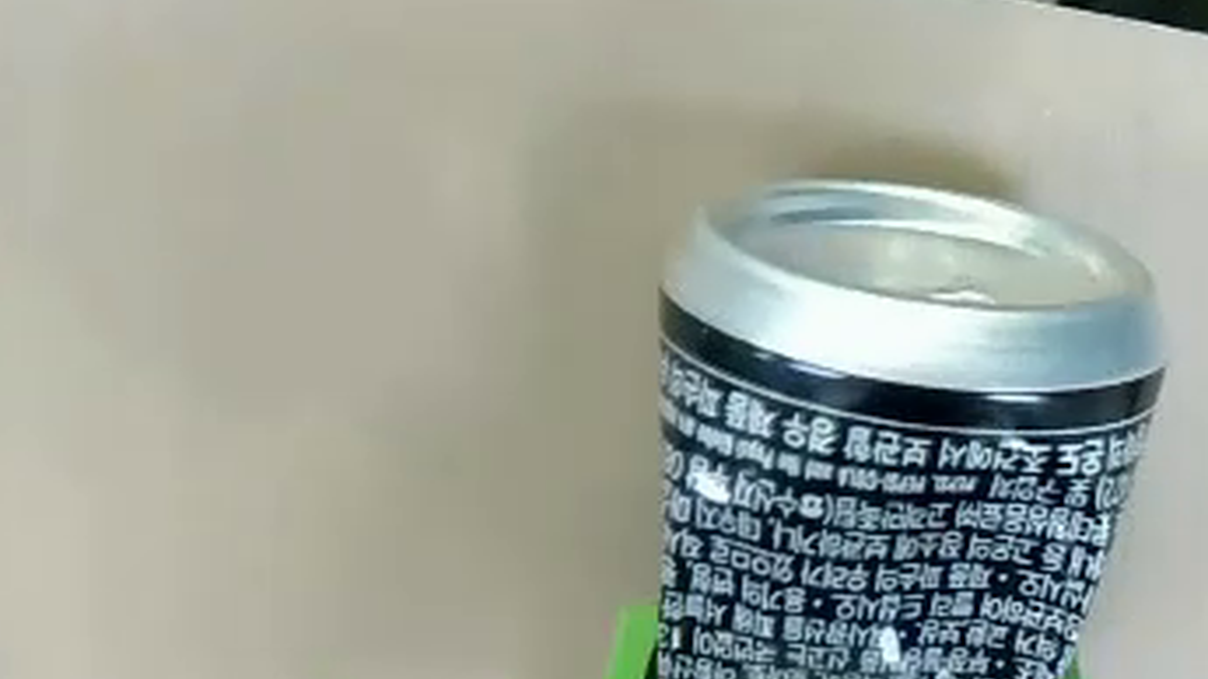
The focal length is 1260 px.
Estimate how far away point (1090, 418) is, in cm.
10.3
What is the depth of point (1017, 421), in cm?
10.2
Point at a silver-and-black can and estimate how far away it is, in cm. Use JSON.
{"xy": [901, 579], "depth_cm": 10.8}
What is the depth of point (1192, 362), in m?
0.140
